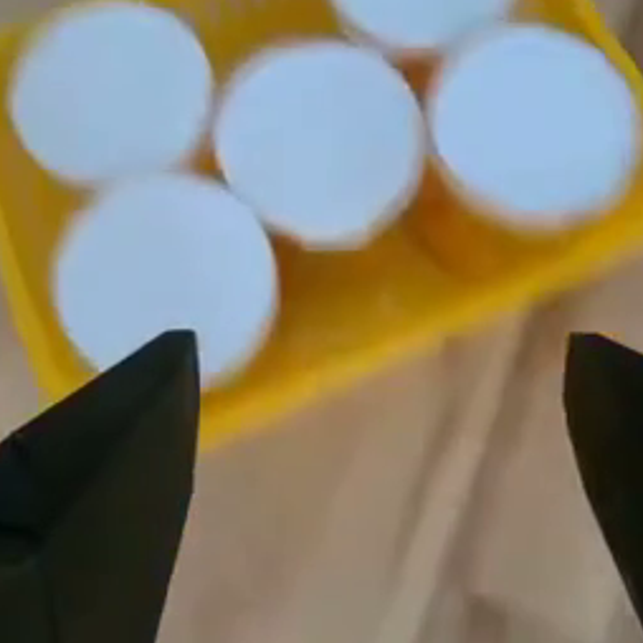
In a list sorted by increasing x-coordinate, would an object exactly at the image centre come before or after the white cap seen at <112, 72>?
After.
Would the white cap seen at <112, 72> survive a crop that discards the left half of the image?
No.
